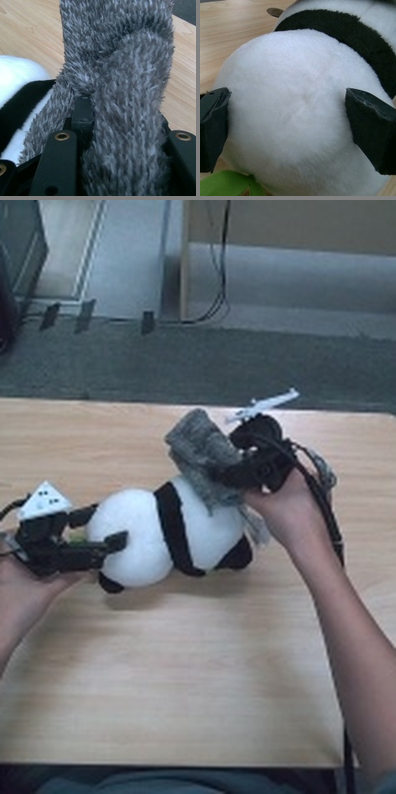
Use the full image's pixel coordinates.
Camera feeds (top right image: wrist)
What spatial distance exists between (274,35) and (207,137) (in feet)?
0.26

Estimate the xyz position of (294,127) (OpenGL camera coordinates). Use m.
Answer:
(-0.002, -0.018, -0.106)

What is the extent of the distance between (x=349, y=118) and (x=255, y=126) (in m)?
0.05

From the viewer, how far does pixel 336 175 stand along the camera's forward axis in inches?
4.12

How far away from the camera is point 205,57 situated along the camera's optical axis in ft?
0.74

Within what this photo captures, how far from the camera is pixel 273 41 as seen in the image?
11.4 centimetres

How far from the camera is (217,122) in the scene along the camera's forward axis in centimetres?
7.8

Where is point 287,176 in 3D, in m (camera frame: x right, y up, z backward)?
(-0.007, -0.047, -0.105)

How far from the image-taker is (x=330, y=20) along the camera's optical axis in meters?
0.15

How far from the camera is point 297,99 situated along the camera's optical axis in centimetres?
11.0

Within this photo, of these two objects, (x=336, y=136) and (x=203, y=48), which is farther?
(x=203, y=48)

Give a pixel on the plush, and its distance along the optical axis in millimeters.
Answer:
(300,101), 110 millimeters

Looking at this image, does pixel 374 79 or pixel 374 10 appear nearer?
pixel 374 79

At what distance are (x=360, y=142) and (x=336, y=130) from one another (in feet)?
0.04

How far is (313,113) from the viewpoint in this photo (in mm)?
108

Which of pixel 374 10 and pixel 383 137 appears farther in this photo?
pixel 374 10

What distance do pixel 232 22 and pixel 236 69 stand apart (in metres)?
0.25
